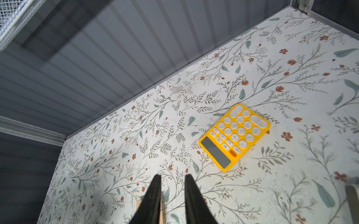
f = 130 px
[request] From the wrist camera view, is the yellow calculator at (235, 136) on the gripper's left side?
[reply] No.
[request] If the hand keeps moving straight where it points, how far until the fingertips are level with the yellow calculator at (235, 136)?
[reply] Approx. 0.160 metres.
